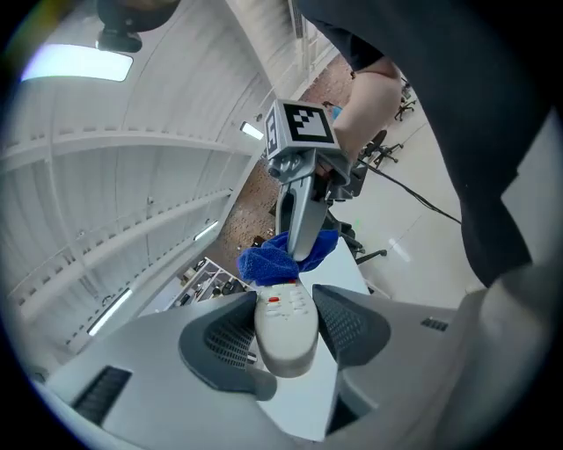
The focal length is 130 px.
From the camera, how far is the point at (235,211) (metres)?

4.836

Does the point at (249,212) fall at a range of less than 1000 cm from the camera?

Yes

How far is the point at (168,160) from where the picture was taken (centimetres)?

156.7

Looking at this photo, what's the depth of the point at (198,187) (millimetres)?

2800

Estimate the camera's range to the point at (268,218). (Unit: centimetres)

471.6

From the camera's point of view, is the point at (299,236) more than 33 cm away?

No

